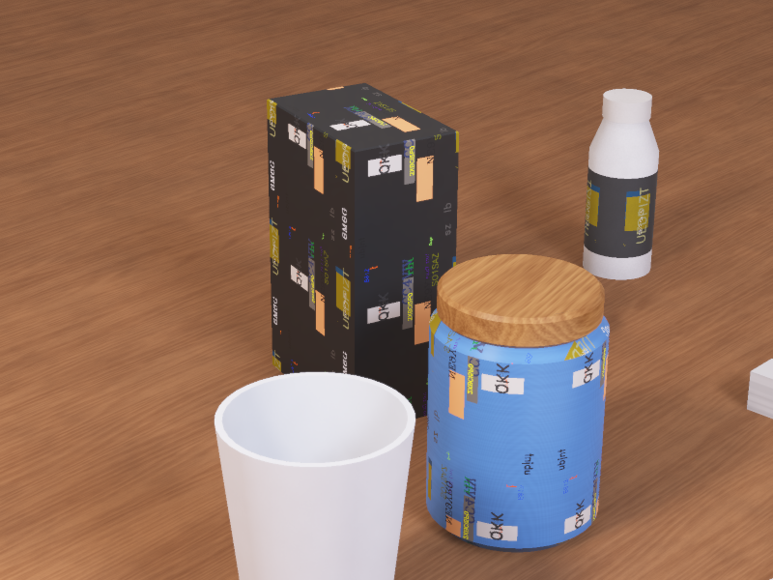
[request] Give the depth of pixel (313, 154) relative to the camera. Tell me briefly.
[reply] Roughly 88.6 cm.
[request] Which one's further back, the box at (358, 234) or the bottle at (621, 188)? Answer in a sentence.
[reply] The bottle is more distant.
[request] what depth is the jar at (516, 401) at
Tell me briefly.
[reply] Roughly 77.0 cm from the viewpoint.
